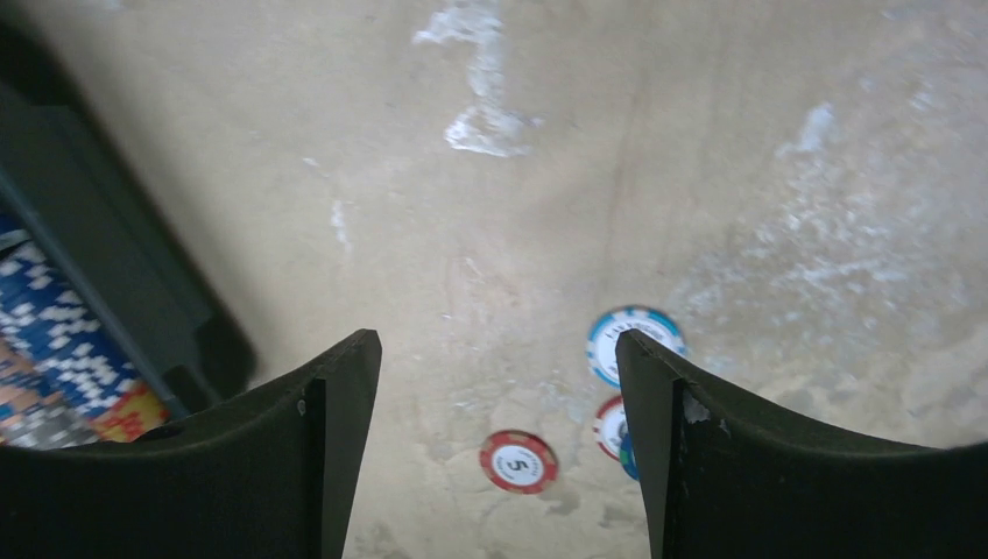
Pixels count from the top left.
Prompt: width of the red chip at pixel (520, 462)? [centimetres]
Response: 4.0 cm.

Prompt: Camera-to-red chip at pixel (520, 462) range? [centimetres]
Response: 25.5 cm.

